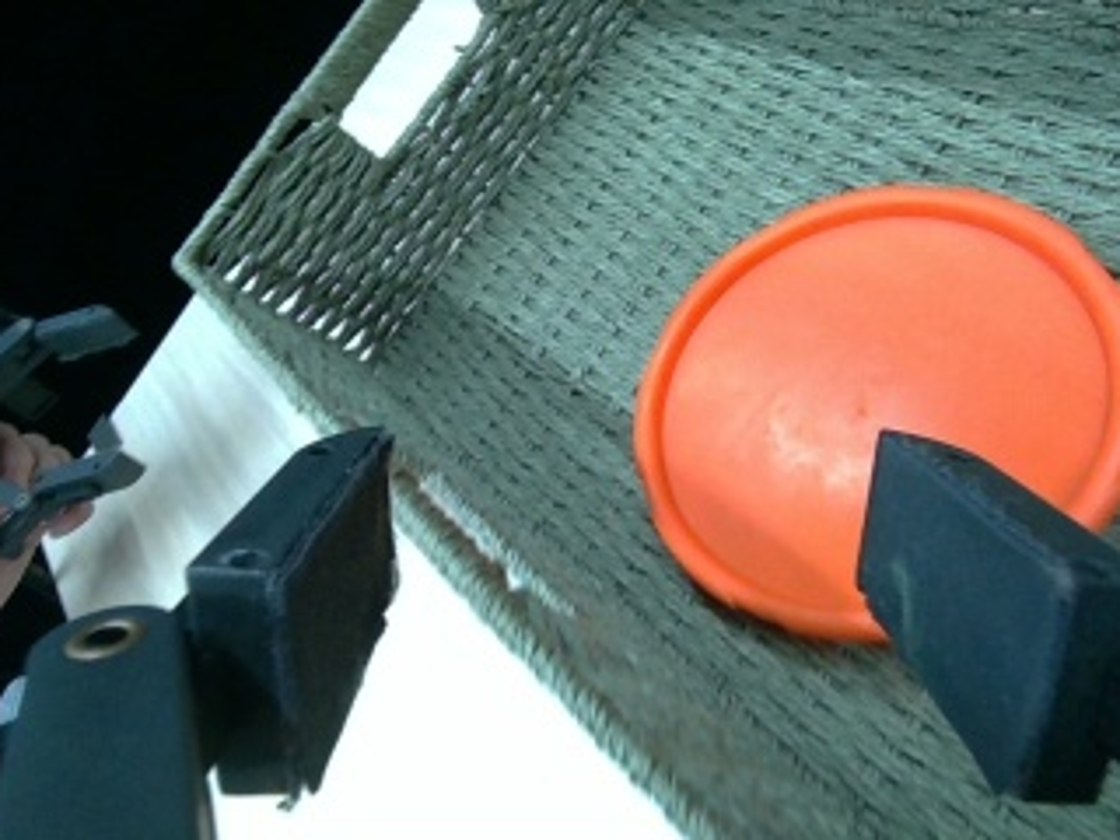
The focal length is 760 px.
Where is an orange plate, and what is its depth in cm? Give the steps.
Location: (915, 309)
Endpoints: (654, 520), (1115, 283)
Span in the image = sqrt((1115 - 654)**2 + (520 - 283)**2) = 518 px
Real span ~ 14.9 cm
Depth = focal length * real span / span in the image = 760 * 14.9 / 518 = 21.9 cm
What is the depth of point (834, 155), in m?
0.295
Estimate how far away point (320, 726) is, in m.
0.074
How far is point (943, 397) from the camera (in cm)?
22.9
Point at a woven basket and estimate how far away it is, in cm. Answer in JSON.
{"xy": [488, 257], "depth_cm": 38.0}
